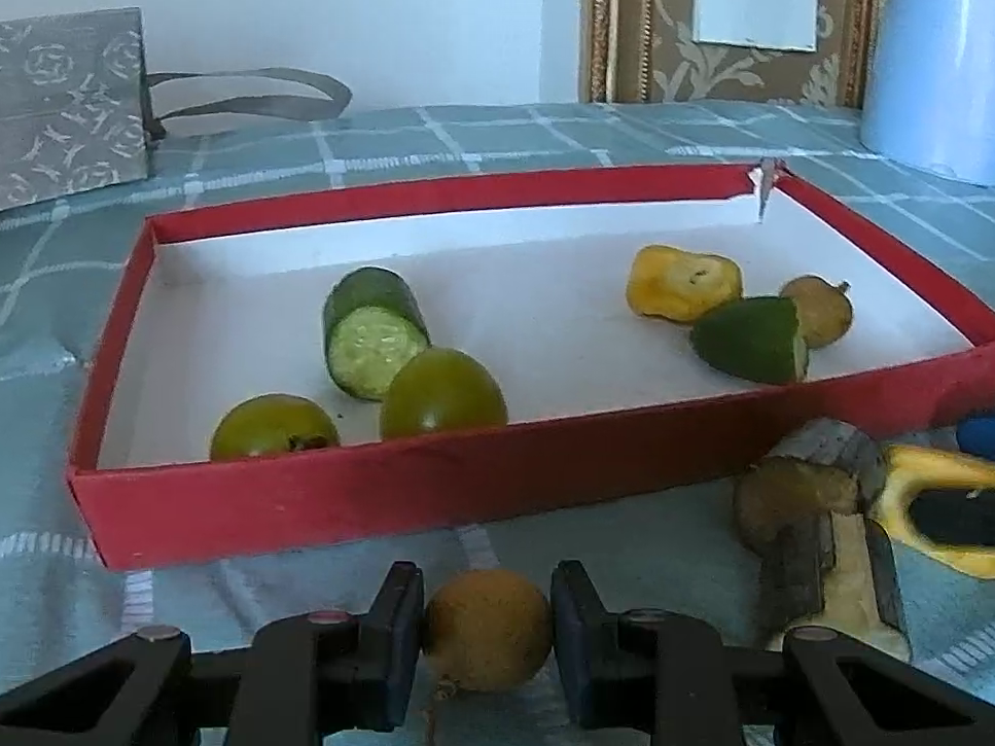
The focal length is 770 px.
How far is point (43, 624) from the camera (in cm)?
16.7
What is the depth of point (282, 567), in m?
0.191
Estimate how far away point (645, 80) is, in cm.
75.5
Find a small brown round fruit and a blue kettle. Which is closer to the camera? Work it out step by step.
Small brown round fruit: at (484, 619), depth ≈ 12.9 cm
Blue kettle: at (947, 95), depth ≈ 53.1 cm
Depths: 12.9 < 53.1
Answer: small brown round fruit
